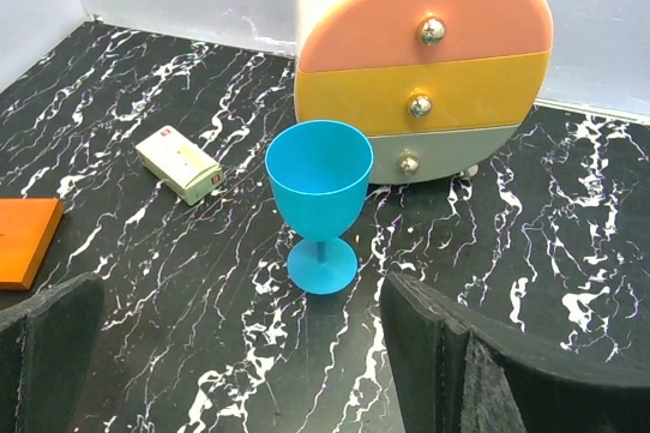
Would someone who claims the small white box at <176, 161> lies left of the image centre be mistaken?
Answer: no
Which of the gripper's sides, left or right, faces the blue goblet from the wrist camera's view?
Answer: right
